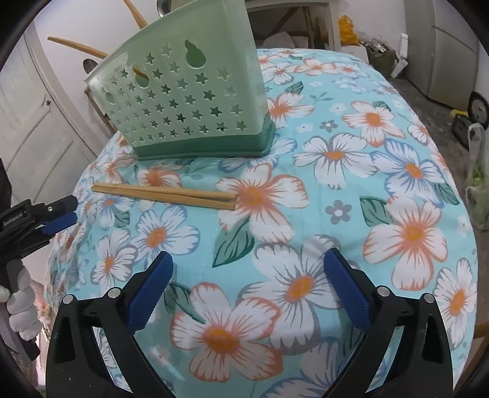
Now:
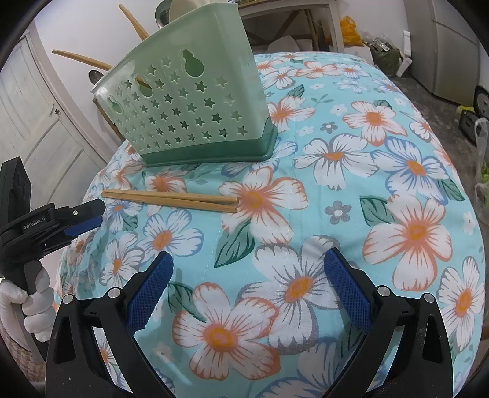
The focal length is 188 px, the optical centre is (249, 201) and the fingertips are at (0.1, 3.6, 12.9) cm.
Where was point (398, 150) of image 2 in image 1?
[397, 153]
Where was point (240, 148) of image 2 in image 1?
[238, 143]
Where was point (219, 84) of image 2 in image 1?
[221, 76]
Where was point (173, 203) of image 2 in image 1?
[168, 198]
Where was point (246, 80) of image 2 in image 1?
[250, 73]
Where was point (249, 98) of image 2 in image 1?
[251, 92]
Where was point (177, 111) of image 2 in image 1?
[174, 103]
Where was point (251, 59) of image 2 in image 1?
[254, 52]
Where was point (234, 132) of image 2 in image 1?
[233, 126]
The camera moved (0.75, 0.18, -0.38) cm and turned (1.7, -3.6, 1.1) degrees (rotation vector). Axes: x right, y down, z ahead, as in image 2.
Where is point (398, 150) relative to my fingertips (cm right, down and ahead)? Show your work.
Match in image 1: (397, 153)
Lens distortion: significant, but it mostly cancels in the depth
With the camera's turn undone = (397, 153) rotated by (-1.7, 3.6, -1.1) degrees = (415, 153)
Parallax in x = 415 - 398 = 17 px
Pixels from centre = 415 - 249 = 166 px
Depth = (focal length * move right - pixels from centre * move ahead) / parallax = (188 * 0.75 - 166 * (-0.38)) / 17 = (141 - (-63.08)) / 17 = 204.08 / 17 = 12.0 cm
Right of the camera ~ 12.9 cm
Down from the camera ~ -4.4 cm
Offset = (right, down, depth) - fingertips = (12.9, -4.4, 12.0) - (0.1, 3.6, 12.9) = (12.8, -8.0, -0.9) cm
Would closing now pinch that exact spot? no
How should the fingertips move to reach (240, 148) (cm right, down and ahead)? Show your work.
Match in image 1: (238, 143)
Lens distortion: small
With the camera's turn undone = (238, 143) rotated by (-1.7, 3.6, -1.1) degrees = (249, 149)
Parallax in x = 249 - 240 = 9 px, too small to triangulate
Depth ~ 16.1 cm
Right of the camera ~ -0.8 cm
Down from the camera ~ -4.7 cm
Offset = (right, down, depth) - fingertips = (-0.8, -4.7, 16.1) - (0.1, 3.6, 12.9) = (-0.9, -8.3, 3.2) cm
Would closing now pinch that exact spot? no
